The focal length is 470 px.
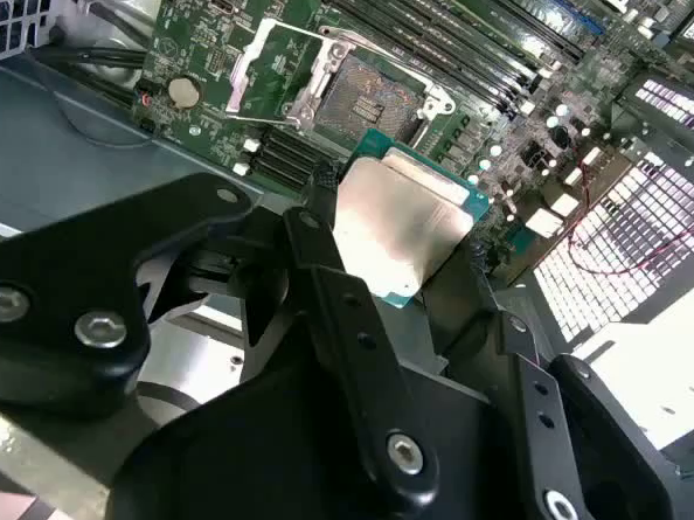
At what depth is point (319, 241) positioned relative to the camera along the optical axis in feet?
0.344

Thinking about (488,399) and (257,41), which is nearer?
(488,399)

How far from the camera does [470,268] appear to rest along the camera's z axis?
5.50 inches

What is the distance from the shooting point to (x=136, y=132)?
324 mm

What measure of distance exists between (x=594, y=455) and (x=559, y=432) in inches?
0.86

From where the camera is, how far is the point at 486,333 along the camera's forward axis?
0.391 feet

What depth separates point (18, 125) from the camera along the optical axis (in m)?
0.271

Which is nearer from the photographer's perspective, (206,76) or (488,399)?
(488,399)

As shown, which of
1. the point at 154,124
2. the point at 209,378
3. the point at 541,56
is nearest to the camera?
the point at 541,56

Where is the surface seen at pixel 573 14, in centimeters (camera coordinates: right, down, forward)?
(13.7, -14.9, 27.5)

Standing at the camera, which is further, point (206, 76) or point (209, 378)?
point (209, 378)

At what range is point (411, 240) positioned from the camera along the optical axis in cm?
14.8

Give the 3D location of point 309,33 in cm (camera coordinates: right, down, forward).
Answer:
(-2.3, -13.5, 27.5)

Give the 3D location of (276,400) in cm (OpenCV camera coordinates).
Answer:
(-1.0, 2.1, 6.8)

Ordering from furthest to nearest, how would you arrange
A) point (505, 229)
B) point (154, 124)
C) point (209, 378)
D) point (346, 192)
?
1. point (209, 378)
2. point (505, 229)
3. point (154, 124)
4. point (346, 192)

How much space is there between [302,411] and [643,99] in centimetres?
31.5

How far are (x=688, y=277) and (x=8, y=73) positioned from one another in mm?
418

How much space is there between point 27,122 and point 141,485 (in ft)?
0.985

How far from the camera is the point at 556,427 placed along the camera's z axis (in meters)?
0.083

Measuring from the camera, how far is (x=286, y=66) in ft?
0.991

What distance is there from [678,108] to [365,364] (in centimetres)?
27.7

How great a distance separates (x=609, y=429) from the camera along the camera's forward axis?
0.095 m

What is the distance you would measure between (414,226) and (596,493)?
84mm
